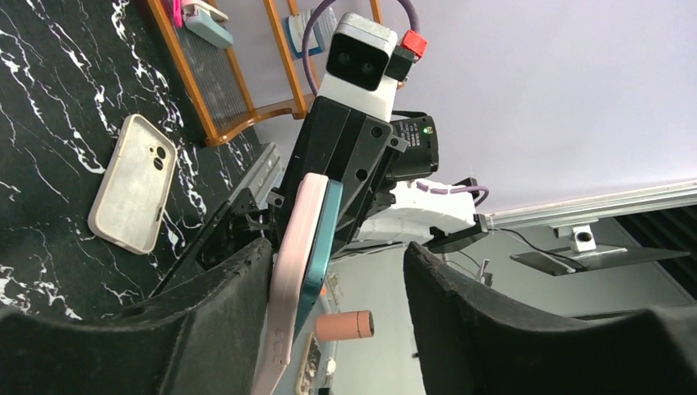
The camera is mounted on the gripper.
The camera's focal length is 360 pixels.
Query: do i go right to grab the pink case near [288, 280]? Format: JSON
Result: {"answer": false}
